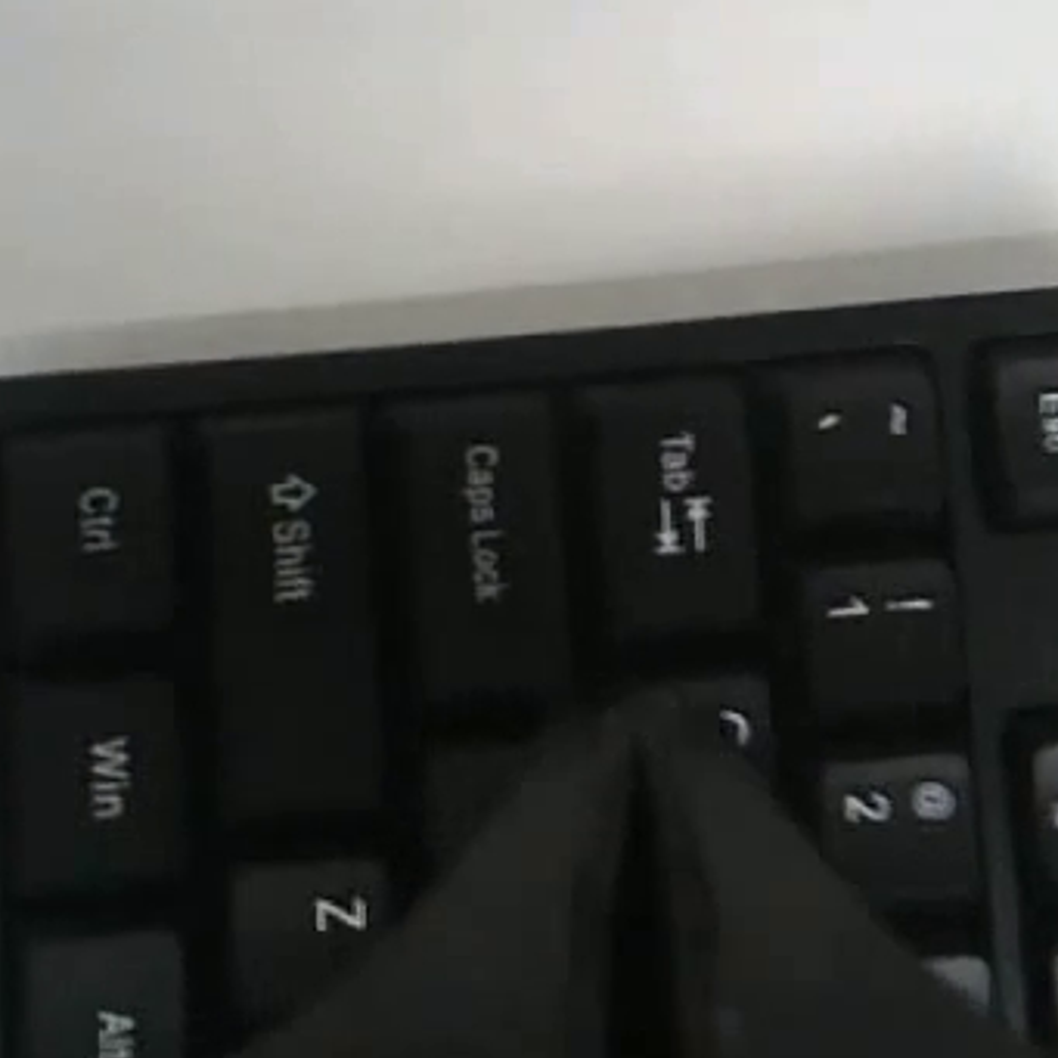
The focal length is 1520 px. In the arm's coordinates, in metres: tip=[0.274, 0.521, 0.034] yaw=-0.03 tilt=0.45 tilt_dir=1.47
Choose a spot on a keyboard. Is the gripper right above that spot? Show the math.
Keyboard: at (224, 634)
Going straight down, the gripper lands at: (609, 822)
Error right in the picture ≈ -0.039 m
Error up in the picture ≈ 0.019 m
Picture right, in the arm's axes = (cos(yaw), sin(yaw)) = (cos(-0.03), sin(-0.03)) = (1.000, -0.030)
Picture up, in the arm's axes = (-sin(yaw), cos(yaw)) = (0.030, 1.000)
Move = error right × picture right + error up × picture up = -0.039 × (1.000, -0.030) + 0.019 × (0.030, 1.000) = (-0.038, 0.020) m
New position = tip + move = (0.274, 0.521) + (-0.038, 0.020) = (0.236, 0.541) m
Distance to move = √((-0.038)² + 0.020²) = 0.043 m
Lined up (within 0.02 m)? 0.043 ≥ 0.02, so no
